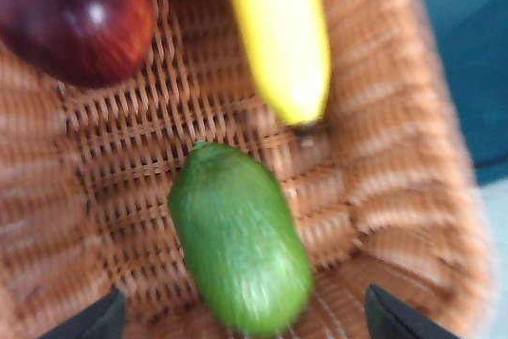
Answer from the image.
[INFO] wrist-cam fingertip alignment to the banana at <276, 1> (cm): 1 to the right, 8 up
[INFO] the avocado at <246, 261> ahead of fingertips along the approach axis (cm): 4
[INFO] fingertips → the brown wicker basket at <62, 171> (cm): 13
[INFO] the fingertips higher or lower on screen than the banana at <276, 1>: lower
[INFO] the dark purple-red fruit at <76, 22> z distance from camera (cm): 16
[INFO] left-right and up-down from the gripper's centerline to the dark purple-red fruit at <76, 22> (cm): 7 to the left, 8 up
